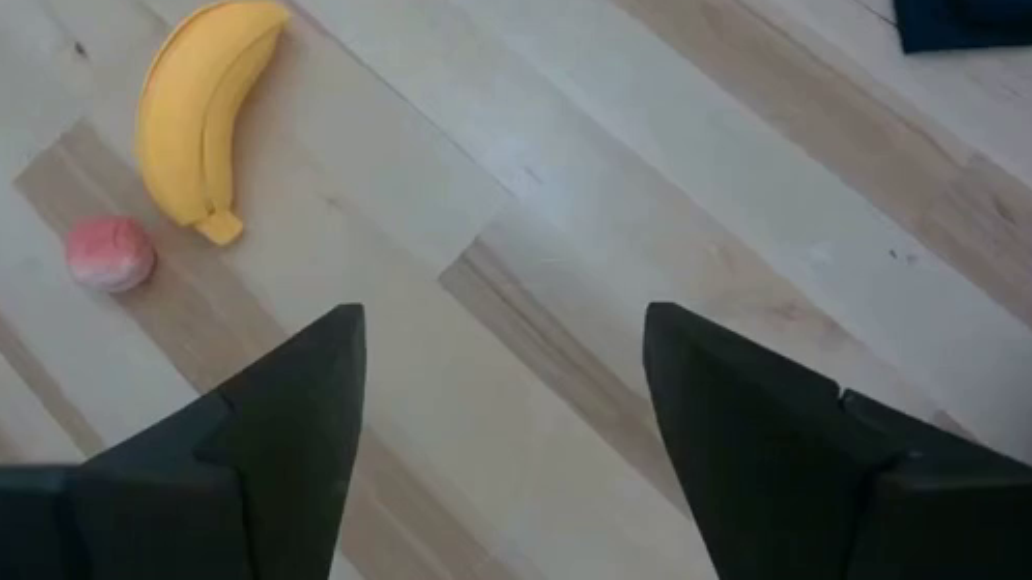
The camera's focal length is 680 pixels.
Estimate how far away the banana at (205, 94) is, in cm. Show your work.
True span ≈ 8.6 cm
Opposite edges: (177, 223), (226, 3)
Apparent span = √((226 - 177)² + (223 - 3)²) = 225 px
Depth = focal length × true span / apparent span = 680 × 8.6 / 225 = 26.0 cm
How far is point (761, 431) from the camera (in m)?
0.07
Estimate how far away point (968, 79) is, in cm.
25.8
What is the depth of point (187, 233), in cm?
26.0
